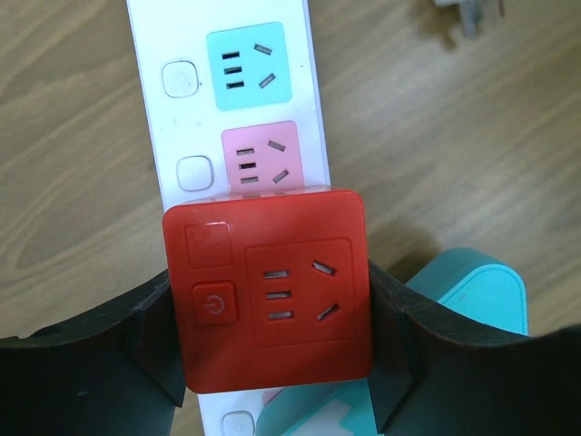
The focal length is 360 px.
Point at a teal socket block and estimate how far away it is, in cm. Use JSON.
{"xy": [249, 58], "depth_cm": 15.1}
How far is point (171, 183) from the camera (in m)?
0.160
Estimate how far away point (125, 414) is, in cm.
7.9
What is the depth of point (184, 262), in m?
0.103
